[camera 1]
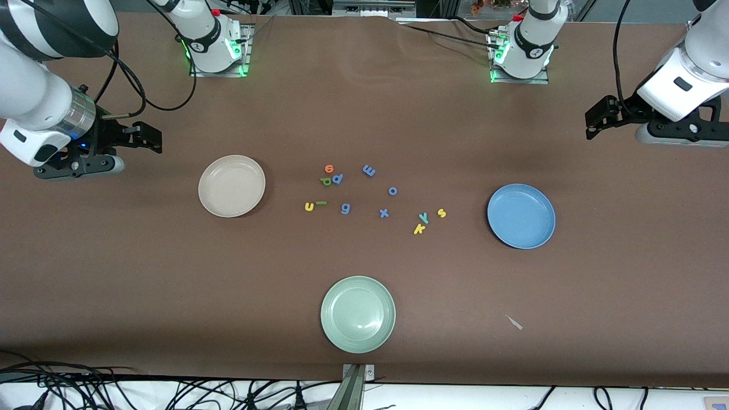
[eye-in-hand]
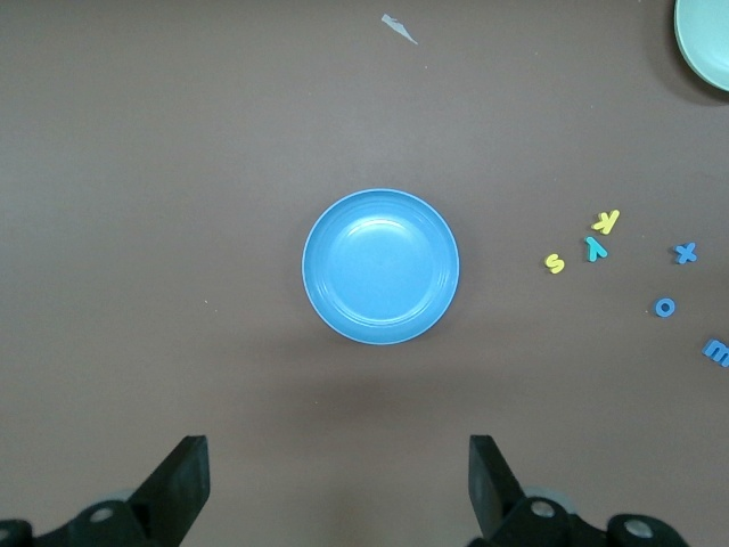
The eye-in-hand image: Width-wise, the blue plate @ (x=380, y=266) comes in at 19.7 cm.
